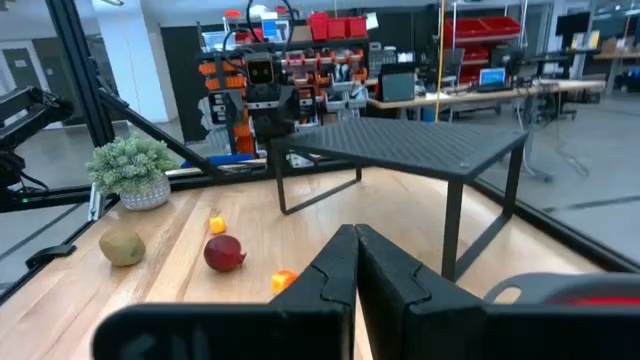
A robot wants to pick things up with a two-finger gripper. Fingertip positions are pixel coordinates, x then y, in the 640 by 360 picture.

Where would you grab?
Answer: [[200, 269], [250, 253]]

